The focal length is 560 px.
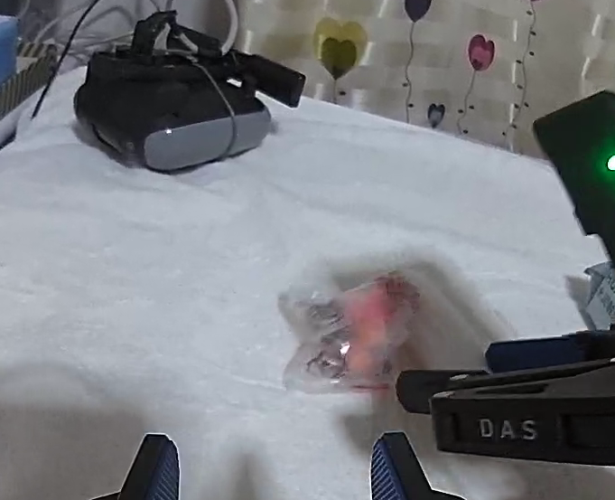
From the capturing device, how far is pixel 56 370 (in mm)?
225

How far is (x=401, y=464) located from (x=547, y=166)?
21.45 inches

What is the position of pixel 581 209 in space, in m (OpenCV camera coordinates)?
(0.076, -0.013, 0.142)

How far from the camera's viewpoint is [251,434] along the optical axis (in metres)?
0.223

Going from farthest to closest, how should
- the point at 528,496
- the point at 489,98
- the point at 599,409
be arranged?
the point at 489,98, the point at 528,496, the point at 599,409

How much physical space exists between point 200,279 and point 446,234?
7.43 inches

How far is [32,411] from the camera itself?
0.203m

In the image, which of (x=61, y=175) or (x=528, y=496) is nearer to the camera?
(x=528, y=496)

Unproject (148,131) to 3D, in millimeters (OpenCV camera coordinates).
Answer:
(-104, -80, 354)

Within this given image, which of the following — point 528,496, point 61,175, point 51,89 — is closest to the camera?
point 528,496

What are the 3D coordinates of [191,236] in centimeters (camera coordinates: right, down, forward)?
(-6.9, -0.9, 32.7)

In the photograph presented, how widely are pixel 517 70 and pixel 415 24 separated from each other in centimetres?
18.6

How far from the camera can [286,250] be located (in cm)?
33.6

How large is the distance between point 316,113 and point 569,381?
41.8 centimetres

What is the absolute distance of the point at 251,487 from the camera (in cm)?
20.1

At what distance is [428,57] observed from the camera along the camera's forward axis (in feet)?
2.201

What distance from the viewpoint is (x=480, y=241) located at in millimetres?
399

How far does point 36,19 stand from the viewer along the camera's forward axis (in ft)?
2.034

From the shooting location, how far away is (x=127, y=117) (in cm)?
35.9

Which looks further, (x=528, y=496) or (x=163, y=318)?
(x=163, y=318)

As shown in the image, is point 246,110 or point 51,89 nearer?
point 246,110

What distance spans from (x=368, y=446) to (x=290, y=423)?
3.6 centimetres

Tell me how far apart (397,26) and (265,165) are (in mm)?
334
